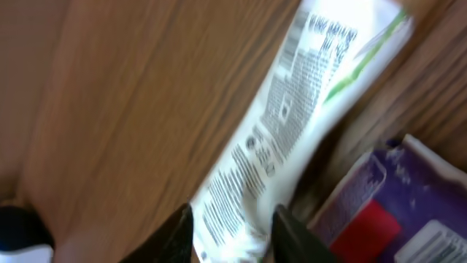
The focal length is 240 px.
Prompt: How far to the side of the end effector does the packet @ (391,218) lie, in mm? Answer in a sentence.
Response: The lateral offset of the packet @ (391,218) from the gripper fingertips is 55 millimeters right.

